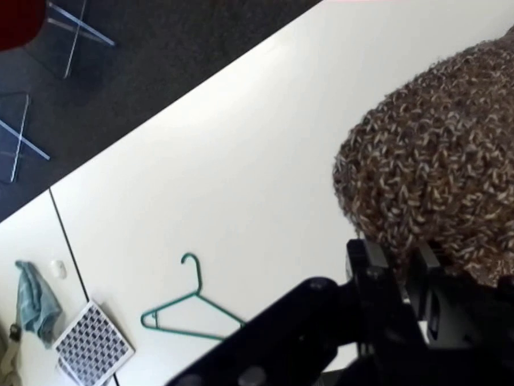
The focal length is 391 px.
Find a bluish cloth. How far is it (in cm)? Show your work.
Location: (38, 303)
Opposite edges: (38, 269), (40, 340)
Apparent size = √((40 − 38)² + (340 − 269)²) = 71 px
Actual size ≈ 23.0 cm
Distance from the camera = focal length × actual size / apparent size = 391 × 23.0 / 71 = 126.7 cm
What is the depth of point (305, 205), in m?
0.86
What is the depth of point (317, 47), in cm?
81.7
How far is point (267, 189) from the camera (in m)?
0.90
